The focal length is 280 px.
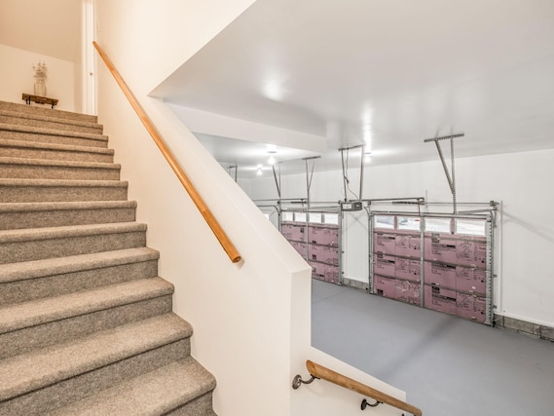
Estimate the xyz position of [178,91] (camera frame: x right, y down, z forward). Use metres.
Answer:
(-0.67, -0.79, 1.85)

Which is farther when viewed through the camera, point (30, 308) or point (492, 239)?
point (492, 239)

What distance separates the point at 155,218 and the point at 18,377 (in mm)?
1062

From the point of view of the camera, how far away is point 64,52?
509cm

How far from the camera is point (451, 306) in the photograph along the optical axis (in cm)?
503

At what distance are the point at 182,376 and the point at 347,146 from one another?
9.94 ft

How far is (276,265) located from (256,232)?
0.53 feet

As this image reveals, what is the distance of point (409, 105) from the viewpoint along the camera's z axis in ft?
6.72

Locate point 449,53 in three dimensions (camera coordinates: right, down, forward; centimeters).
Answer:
(79, -71, 133)

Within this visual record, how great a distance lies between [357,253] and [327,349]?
304cm

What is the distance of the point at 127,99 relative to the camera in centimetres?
234

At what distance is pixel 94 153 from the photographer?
99.0 inches

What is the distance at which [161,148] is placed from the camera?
168cm

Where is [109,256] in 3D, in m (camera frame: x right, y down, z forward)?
(-1.05, 0.30, 1.69)

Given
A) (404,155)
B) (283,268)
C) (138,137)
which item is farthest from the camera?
(404,155)

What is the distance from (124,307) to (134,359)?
29 centimetres

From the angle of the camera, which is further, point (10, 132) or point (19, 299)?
point (10, 132)

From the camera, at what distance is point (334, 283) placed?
22.3 feet

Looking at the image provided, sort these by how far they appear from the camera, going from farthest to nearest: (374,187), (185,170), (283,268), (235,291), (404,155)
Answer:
(374,187) → (404,155) → (185,170) → (235,291) → (283,268)

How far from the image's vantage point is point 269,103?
2039 mm

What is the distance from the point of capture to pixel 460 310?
493 centimetres

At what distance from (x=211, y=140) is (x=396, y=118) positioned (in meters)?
1.70
